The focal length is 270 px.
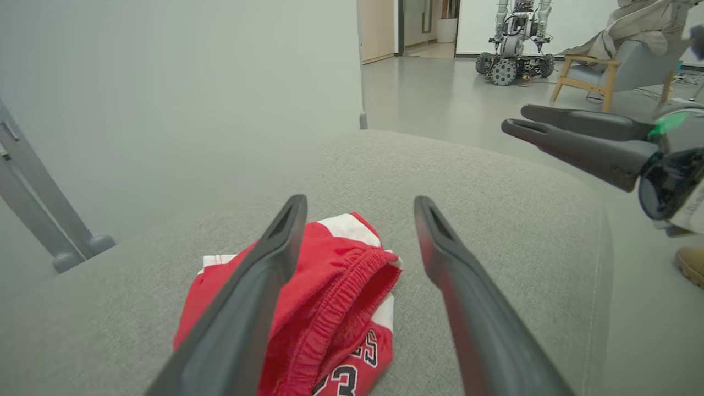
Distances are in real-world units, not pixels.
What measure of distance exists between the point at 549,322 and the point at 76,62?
31.33 inches

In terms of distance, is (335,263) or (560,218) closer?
(335,263)

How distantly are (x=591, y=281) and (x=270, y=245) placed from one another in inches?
12.82

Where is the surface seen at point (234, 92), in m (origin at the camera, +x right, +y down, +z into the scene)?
(-0.314, -0.259, 0.713)

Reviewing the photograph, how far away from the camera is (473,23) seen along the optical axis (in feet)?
10.822

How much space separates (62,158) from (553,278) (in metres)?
0.798

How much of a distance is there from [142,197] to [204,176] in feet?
0.486

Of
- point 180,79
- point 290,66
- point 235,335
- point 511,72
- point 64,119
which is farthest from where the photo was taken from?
point 511,72

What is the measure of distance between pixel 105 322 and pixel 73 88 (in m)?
0.492

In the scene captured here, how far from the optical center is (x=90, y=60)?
47.9 centimetres

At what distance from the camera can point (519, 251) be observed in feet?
0.919

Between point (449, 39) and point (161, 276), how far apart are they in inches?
188.57

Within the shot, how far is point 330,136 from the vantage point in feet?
3.441

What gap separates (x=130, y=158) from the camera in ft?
1.880

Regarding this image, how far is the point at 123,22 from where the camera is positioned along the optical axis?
501 mm

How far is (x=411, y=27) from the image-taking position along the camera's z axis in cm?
404.0

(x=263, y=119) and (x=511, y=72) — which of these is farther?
(x=511, y=72)

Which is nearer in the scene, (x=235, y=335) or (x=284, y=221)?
(x=235, y=335)

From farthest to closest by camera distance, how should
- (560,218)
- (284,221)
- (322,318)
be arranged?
(560,218), (322,318), (284,221)

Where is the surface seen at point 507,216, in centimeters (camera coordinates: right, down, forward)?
(18.9, 3.4, 32.3)

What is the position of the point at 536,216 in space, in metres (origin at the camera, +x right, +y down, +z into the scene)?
(0.228, 0.034, 0.326)

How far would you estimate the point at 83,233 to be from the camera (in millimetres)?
542

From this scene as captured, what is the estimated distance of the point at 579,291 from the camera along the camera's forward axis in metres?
0.246
